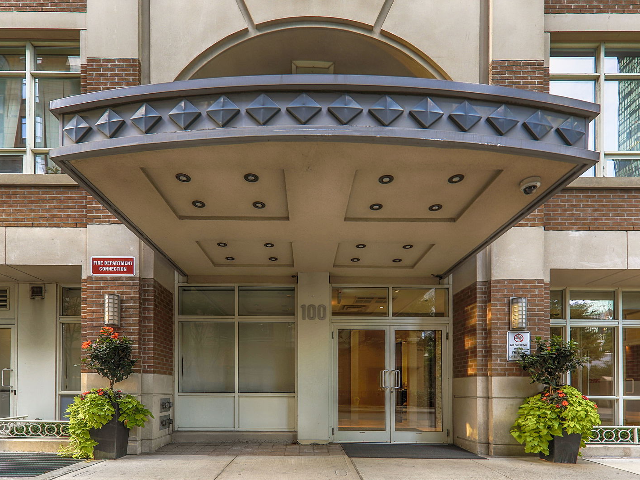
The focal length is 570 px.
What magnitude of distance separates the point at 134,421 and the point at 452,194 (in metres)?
5.94

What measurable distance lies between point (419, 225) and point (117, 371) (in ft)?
17.1

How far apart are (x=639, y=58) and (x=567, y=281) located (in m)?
4.41

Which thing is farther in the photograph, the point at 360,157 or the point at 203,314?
the point at 203,314

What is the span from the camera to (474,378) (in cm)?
995

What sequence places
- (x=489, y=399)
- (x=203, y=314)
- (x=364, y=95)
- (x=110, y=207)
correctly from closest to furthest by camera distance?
1. (x=364, y=95)
2. (x=110, y=207)
3. (x=489, y=399)
4. (x=203, y=314)

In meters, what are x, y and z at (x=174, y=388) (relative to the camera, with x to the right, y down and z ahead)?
(-2.81, 2.87, 11.07)

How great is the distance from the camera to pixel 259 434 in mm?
11108

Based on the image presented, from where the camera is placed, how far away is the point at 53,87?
1079 cm

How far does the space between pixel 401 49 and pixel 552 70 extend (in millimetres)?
2977

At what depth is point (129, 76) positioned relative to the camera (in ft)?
32.4

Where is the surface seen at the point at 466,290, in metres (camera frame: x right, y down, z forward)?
(2.70, 0.93, 10.64)

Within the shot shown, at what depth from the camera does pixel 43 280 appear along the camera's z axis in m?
11.3

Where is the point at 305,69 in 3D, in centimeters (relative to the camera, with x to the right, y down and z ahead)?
(-28, -330, 1108)

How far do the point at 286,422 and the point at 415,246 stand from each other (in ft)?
14.8

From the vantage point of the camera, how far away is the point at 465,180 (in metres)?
6.75

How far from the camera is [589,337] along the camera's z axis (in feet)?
37.6

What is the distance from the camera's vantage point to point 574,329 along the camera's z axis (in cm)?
1146

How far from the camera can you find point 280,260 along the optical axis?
10.3m

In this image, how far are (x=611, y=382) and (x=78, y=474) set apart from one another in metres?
9.70

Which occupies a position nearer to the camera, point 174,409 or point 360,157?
point 360,157

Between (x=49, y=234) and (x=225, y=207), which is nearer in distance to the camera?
(x=225, y=207)

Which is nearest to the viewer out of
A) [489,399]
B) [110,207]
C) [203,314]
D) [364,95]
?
[364,95]
